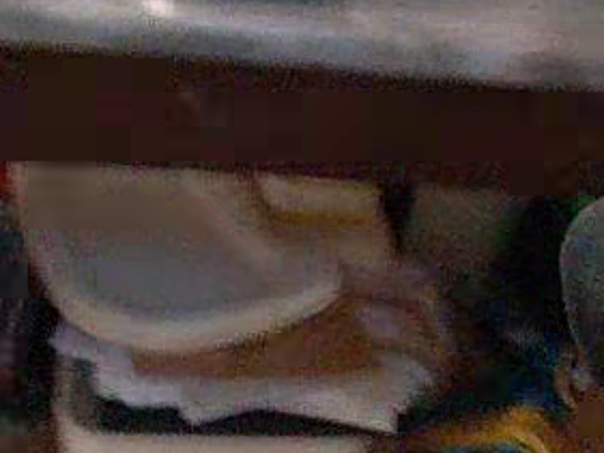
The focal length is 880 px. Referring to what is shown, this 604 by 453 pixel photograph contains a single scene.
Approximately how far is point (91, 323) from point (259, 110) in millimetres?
482

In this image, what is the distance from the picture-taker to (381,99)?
16.05 inches

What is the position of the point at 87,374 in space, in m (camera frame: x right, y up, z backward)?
(-0.206, -0.141, -0.824)

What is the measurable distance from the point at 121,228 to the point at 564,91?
0.619 meters

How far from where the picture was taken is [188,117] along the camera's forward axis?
0.400 m

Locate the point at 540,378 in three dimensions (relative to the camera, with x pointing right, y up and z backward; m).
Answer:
(0.266, -0.170, -1.000)

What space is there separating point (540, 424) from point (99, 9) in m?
0.724

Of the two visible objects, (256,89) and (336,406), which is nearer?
(256,89)

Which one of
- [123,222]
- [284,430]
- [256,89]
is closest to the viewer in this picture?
[256,89]

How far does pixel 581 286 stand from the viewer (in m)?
0.099

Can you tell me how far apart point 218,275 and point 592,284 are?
820 mm

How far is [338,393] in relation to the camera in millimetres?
845

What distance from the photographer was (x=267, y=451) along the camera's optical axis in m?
0.829

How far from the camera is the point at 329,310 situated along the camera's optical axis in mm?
937

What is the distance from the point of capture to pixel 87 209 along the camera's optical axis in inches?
37.72

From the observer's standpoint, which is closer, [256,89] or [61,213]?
[256,89]

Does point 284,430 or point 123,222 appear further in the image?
point 123,222

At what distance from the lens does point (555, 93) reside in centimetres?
42.1

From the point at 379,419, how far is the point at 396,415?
0.086ft

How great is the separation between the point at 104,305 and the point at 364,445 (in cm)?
28.7

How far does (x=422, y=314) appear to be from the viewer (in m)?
0.980

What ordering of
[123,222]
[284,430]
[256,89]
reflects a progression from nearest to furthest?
[256,89] < [284,430] < [123,222]

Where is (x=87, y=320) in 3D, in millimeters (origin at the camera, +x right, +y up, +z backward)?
(-207, -90, -826)
